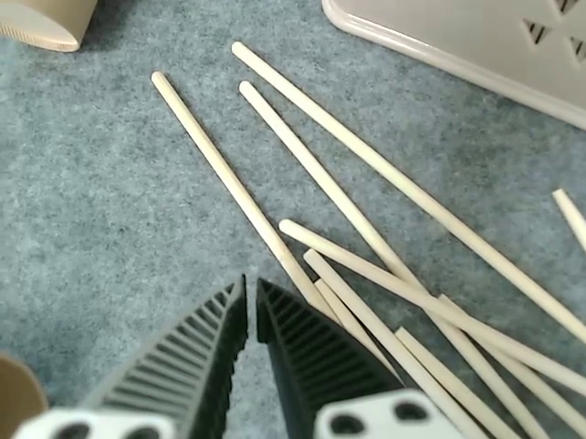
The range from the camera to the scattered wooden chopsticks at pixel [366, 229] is 162 mm.
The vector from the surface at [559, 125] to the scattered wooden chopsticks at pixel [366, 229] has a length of 89 mm.
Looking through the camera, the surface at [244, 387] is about 157 mm away.
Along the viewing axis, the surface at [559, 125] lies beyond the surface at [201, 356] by 74 mm.
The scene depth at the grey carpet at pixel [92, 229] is 170 mm.
